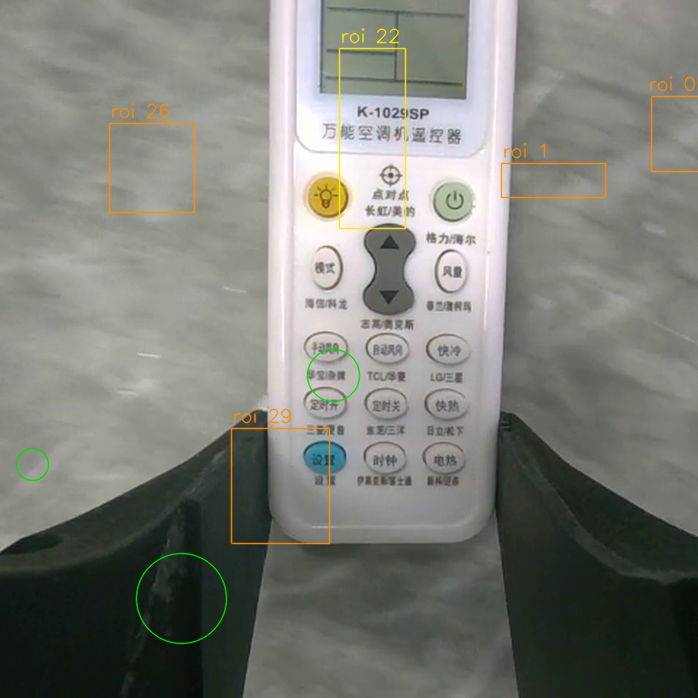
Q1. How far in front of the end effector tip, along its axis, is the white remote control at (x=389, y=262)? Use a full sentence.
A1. The gripper's remaining advance to be level with the white remote control at (x=389, y=262) is 15 millimeters.

